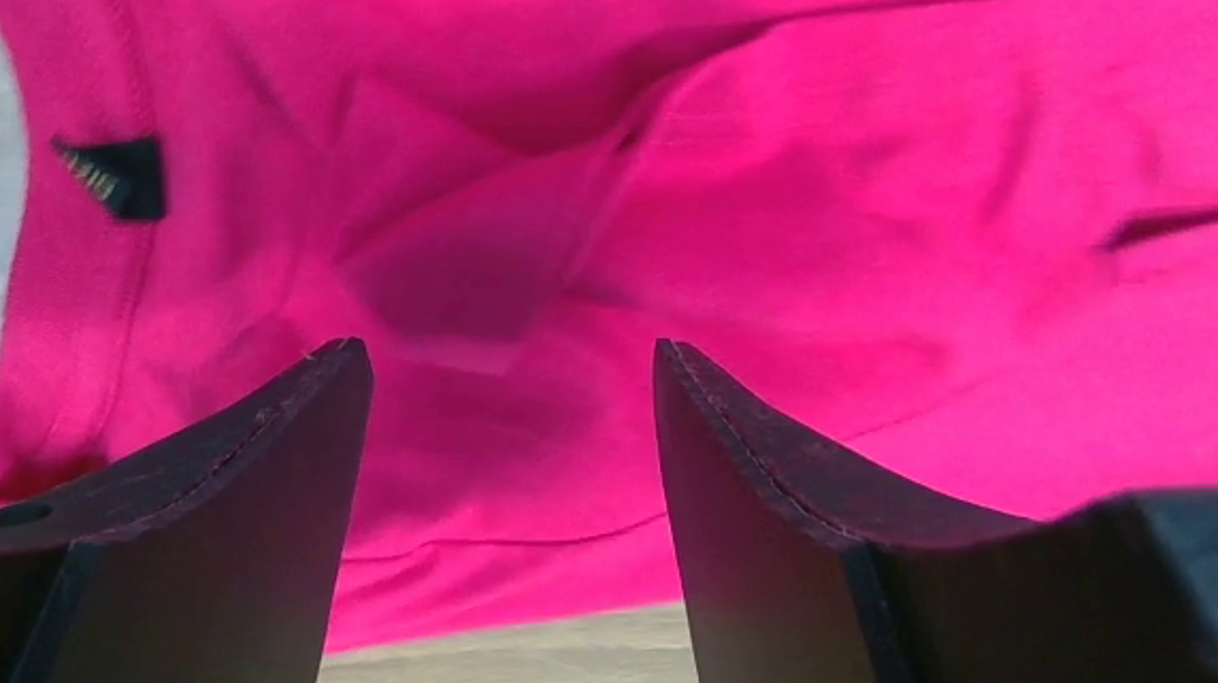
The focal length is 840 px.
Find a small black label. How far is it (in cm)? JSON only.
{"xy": [113, 177], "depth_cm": 16.0}
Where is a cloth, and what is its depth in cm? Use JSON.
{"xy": [558, 84], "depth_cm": 16.8}
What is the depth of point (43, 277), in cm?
16.9
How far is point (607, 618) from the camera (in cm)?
23.3
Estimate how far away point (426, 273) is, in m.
0.173
